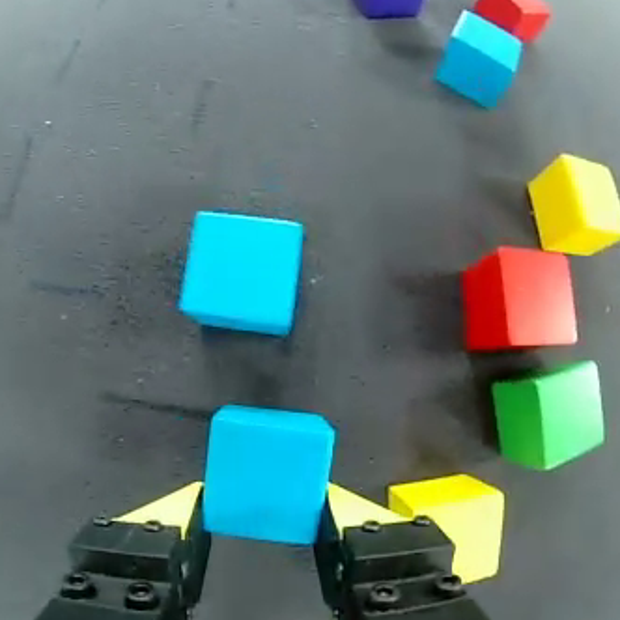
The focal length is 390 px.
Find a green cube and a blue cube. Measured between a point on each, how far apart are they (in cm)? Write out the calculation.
Green cube: pixel (548, 413), depth ≈ 9.9 cm
Blue cube: pixel (269, 456), depth ≈ 9.2 cm
Gap across the image ≈ 8.9 cm
Depth gap = 9.9 − 9.2 = 0.7 cm
Straight-line distance = √(gap across the image² + depth gap²) = √(8.9² + 0.7²) = 8.9 cm
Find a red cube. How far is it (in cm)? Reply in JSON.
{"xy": [518, 297], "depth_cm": 10.3}
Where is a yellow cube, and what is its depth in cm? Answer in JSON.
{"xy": [572, 195], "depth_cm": 10.6}
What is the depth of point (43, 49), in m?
0.16
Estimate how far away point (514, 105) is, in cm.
13.9
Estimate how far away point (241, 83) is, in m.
0.15
